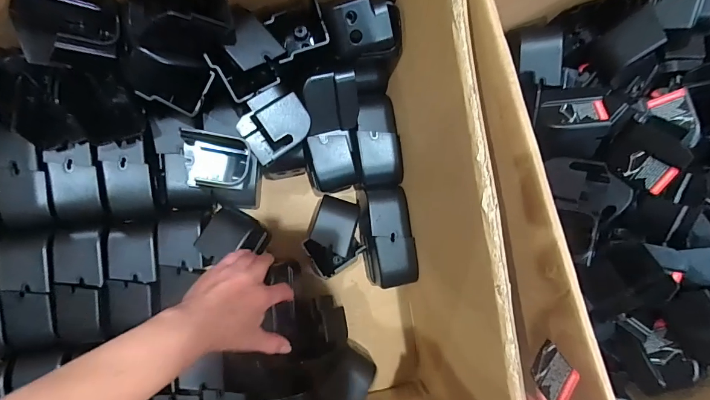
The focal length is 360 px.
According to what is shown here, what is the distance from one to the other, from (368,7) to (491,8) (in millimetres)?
135

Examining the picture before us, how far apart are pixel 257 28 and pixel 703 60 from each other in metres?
0.591

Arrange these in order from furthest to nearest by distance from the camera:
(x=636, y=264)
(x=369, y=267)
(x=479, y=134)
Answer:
(x=369, y=267), (x=636, y=264), (x=479, y=134)

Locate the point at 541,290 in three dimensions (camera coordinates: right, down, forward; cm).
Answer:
(16.9, 8.2, 33.0)

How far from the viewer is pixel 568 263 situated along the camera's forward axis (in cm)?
29.7

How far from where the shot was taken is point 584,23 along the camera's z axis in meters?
0.519

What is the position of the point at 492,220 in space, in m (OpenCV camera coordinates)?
(0.108, 0.016, 0.286)

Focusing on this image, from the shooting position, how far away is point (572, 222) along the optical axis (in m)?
0.395

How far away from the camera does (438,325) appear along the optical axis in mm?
441

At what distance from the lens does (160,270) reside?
1.438ft

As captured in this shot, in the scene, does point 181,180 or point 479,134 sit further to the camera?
point 181,180

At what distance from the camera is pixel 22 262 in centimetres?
42.1

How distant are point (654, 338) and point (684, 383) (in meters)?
0.051

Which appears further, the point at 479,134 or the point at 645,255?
the point at 645,255

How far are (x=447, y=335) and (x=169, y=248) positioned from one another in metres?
0.344

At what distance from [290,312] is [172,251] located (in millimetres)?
161

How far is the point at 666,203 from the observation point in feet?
1.479

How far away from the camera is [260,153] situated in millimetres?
445

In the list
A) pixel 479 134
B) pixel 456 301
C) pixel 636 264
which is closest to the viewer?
pixel 479 134

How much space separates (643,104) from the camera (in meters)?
0.462

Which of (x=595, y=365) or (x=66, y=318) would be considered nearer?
(x=595, y=365)

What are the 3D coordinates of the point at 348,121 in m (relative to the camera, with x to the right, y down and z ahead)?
(-0.009, -0.100, 0.465)

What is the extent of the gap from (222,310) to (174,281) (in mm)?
139
